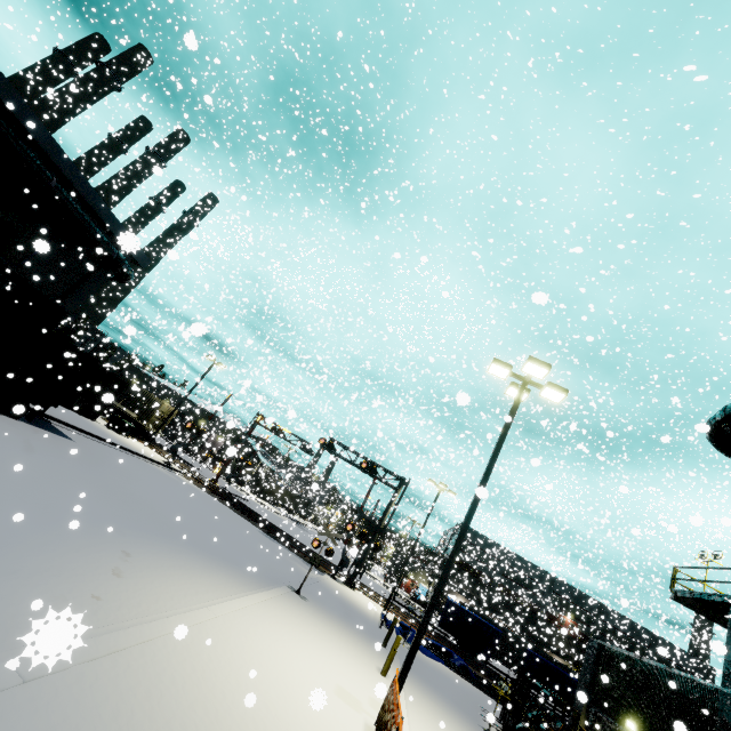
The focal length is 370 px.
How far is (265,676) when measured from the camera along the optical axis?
7105 mm

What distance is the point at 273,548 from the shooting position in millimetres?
24328

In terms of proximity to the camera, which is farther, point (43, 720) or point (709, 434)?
point (709, 434)

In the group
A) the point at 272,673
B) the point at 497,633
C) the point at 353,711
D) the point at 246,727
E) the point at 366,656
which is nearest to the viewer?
the point at 246,727

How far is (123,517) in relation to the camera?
11.9 meters

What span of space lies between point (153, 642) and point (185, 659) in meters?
0.60

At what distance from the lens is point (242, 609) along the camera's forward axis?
9742mm

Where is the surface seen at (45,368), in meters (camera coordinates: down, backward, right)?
(0.12, -15.63, -13.70)

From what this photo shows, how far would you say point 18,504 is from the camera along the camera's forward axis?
8352mm

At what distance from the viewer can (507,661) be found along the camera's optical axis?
112ft

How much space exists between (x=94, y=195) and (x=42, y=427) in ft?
41.1

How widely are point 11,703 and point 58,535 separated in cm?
563

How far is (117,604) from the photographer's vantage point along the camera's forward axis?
6.92m

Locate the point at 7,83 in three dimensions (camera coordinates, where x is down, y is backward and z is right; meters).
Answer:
(-11.81, -15.34, -15.02)

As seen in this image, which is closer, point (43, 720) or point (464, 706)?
point (43, 720)

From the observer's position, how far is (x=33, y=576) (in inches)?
245

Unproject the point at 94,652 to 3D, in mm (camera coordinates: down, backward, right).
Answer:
(3822, -4863, -3609)

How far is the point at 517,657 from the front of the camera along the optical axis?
1345 inches

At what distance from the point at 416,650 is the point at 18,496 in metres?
10.2

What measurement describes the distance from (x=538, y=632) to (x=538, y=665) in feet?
146

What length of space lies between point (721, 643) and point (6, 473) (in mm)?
15222

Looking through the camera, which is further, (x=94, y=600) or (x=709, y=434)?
(x=709, y=434)

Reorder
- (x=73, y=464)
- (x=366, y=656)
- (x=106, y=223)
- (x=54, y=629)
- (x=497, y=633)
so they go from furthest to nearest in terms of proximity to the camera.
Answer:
(x=497, y=633) > (x=106, y=223) > (x=73, y=464) > (x=366, y=656) > (x=54, y=629)
